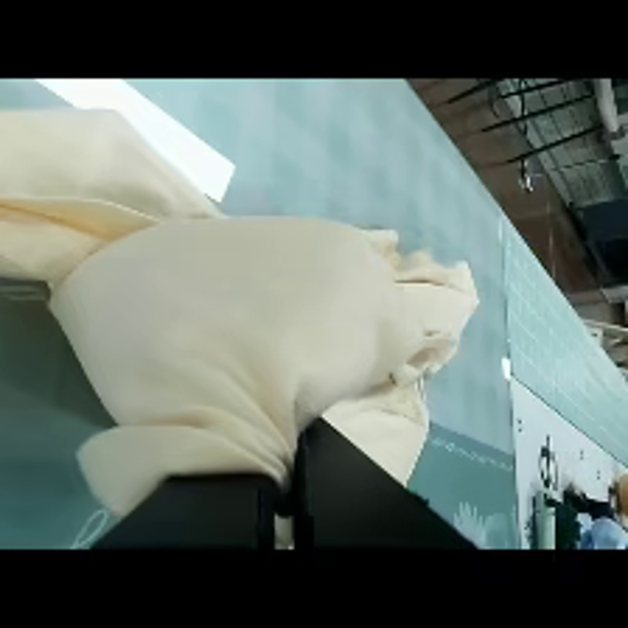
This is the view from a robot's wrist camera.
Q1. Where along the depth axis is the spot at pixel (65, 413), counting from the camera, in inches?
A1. 12.6 in

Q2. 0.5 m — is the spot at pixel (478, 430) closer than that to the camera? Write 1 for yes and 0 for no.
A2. 0

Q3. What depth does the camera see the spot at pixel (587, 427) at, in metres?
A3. 1.346 m

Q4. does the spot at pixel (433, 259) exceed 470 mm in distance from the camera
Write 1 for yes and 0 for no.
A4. 1

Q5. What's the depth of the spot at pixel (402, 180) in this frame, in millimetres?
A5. 707 mm

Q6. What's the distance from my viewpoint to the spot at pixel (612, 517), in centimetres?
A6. 113.1 cm

